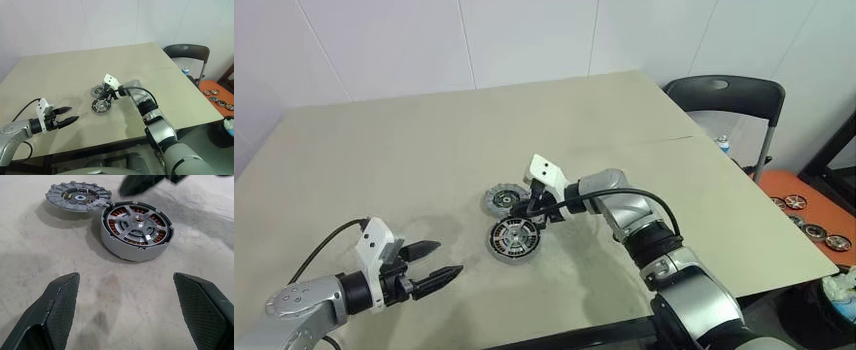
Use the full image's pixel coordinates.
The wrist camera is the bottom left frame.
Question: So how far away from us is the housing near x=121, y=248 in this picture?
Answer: 0.142 metres

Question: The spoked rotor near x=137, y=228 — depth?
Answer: 0.154 metres

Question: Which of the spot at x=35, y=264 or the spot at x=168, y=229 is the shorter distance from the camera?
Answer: the spot at x=35, y=264

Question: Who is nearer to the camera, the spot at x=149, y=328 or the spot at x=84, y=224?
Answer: the spot at x=149, y=328

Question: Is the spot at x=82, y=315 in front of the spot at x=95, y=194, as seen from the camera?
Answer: yes

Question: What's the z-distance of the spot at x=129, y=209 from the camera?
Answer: 0.170 metres

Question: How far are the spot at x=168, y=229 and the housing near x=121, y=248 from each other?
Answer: 0.059 metres

